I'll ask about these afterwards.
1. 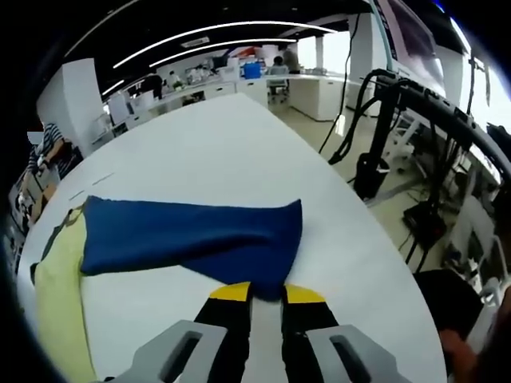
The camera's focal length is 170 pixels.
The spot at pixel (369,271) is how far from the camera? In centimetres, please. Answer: The spot at pixel (369,271) is at a depth of 11.9 cm.
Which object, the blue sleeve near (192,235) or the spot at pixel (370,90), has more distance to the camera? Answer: When the blue sleeve near (192,235) and the spot at pixel (370,90) are compared by camera distance, the farther is the spot at pixel (370,90).
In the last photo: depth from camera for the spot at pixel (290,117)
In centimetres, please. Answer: The range from the camera to the spot at pixel (290,117) is 250.5 cm.
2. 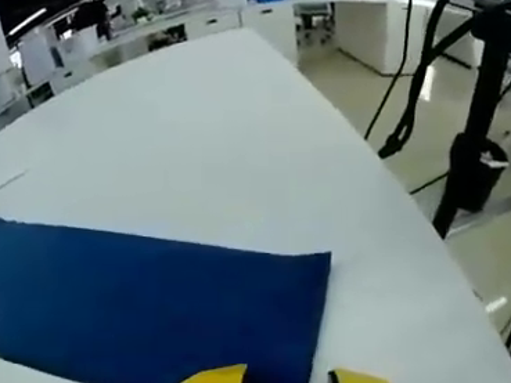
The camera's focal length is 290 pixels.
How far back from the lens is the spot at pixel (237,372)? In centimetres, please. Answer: Looking through the camera, the spot at pixel (237,372) is about 8.9 cm away.
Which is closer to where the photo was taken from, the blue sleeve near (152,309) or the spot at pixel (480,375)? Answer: Comparing the blue sleeve near (152,309) and the spot at pixel (480,375), the smaller distance from the camera belongs to the spot at pixel (480,375).
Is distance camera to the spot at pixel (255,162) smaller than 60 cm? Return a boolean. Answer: True
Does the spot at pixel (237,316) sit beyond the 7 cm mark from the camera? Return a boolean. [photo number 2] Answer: True
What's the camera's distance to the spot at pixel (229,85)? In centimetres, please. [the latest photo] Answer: The spot at pixel (229,85) lies at roughly 39.2 cm from the camera.
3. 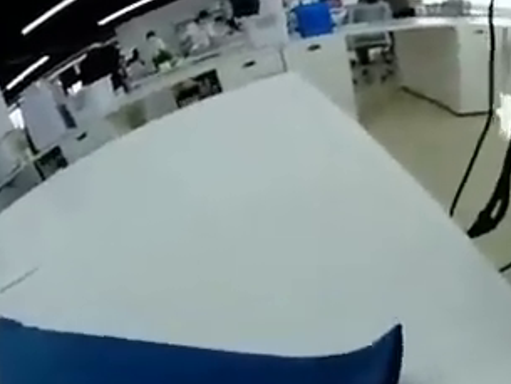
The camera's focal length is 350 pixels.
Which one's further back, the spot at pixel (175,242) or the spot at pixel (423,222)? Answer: Of the spot at pixel (175,242) and the spot at pixel (423,222), the camera is farther from the spot at pixel (175,242).
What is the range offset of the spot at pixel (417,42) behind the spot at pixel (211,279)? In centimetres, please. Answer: Depth-wise, the spot at pixel (417,42) exceeds the spot at pixel (211,279) by 228.5 cm.
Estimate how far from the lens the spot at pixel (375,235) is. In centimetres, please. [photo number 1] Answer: Along the camera's viewing axis, the spot at pixel (375,235) is 14.4 cm out.
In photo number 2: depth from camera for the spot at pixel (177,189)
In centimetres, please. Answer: The estimated depth of the spot at pixel (177,189) from the camera is 23.2 cm.
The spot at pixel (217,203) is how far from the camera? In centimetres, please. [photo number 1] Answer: The spot at pixel (217,203) has a depth from the camera of 19.0 cm.
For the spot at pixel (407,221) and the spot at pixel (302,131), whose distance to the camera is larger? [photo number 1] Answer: Of the spot at pixel (407,221) and the spot at pixel (302,131), the more remote from the camera is the spot at pixel (302,131).
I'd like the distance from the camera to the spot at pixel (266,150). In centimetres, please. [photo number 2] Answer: Seen from the camera, the spot at pixel (266,150) lies at a depth of 25.1 cm.
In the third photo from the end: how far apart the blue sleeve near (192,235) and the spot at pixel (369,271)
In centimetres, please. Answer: In the real scene, the blue sleeve near (192,235) and the spot at pixel (369,271) are separated by 16.9 cm, point to point.
